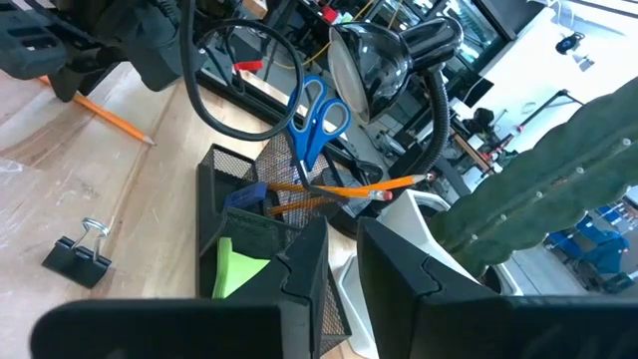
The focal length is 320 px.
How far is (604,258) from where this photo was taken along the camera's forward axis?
4813 mm

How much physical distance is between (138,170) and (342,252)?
0.258 meters

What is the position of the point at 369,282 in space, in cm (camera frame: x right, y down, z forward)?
(1.5, 3.0, 9.1)

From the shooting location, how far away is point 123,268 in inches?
8.98

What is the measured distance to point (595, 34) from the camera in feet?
13.275

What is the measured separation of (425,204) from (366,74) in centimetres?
16.1

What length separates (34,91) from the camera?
28.8 centimetres

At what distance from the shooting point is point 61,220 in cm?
22.4

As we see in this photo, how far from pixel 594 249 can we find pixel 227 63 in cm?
638.9

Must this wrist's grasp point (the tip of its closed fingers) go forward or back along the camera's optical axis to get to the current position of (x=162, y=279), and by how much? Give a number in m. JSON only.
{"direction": "forward", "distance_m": 0.133}

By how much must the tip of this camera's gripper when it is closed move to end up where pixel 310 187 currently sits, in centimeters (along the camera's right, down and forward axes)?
(-1.6, -0.9, 18.1)

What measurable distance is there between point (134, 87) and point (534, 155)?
0.430m

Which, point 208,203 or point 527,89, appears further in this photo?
point 527,89

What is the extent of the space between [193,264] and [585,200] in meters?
0.314

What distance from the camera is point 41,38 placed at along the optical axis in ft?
0.696

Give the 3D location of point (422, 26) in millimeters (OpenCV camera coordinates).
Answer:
(129, -184, 393)

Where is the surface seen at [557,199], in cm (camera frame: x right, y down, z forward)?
(18.8, 1.8, 24.9)

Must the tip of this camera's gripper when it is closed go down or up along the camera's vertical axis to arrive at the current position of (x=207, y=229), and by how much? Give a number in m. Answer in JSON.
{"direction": "down", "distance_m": 0.026}

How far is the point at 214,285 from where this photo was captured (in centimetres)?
25.0

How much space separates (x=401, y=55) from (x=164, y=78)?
263 millimetres

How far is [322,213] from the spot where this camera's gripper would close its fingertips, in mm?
201

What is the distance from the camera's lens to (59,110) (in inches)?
11.44

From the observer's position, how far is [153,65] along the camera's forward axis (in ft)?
0.856

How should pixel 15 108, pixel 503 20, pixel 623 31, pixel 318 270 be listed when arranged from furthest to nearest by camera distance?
pixel 503 20
pixel 623 31
pixel 15 108
pixel 318 270

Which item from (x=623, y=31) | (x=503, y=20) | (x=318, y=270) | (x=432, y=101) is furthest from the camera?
(x=503, y=20)

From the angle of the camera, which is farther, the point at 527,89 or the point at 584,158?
the point at 527,89

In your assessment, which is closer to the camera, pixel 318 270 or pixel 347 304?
pixel 318 270
